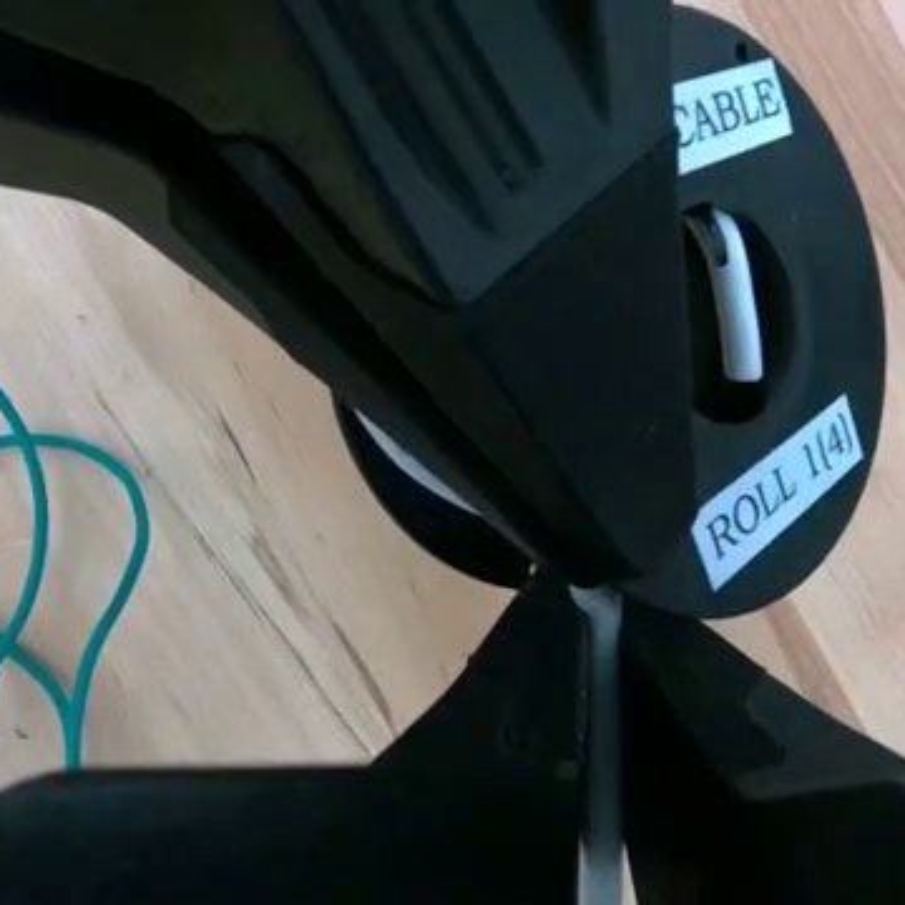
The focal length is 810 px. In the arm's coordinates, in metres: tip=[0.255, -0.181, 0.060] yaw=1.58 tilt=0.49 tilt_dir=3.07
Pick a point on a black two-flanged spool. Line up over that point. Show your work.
Black two-flanged spool: at (740, 561)
Where the gripper would land: (555, 582)
Error right in the picture ≈ 0.015 m
Error up in the picture ≈ 0.004 m
Picture right, in the arm's axes = (cos(yaw), sin(yaw)) = (cos(1.58), sin(1.58)) = (-0.009, 1.000)
Picture up, in the arm's axes = (-sin(yaw), cos(yaw)) = (-1.000, -0.009)
Move = error right * picture right + error up * picture up = 0.015 * (-0.009, 1.000) + 0.004 * (-1.000, -0.009) = (-0.004, 0.015) m
Target = tip + move = (0.255, -0.181) + (-0.004, 0.015) = (0.251, -0.166) m
Length of the move = sqrt((-0.004)^2 + 0.015^2) = 0.016 m
Already lined up (within 0.02 m)? 0.016 < 0.02, so yes
